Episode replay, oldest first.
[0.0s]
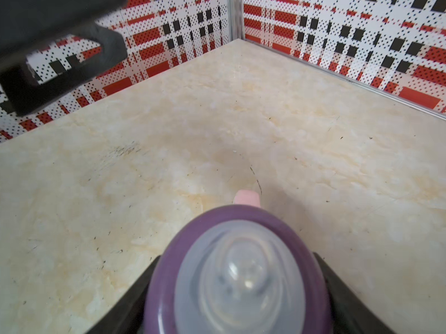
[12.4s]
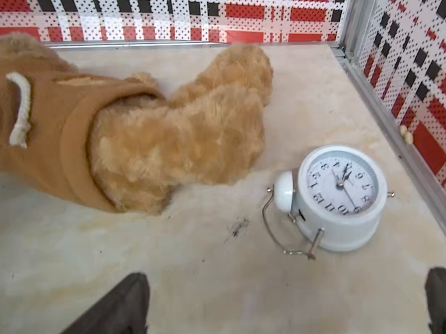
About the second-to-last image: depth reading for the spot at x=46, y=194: 29.7 centimeters
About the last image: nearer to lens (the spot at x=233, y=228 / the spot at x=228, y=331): the spot at x=228, y=331
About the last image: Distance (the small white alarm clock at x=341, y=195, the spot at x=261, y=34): 36.5 centimeters
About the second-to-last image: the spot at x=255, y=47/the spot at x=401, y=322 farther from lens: the spot at x=255, y=47
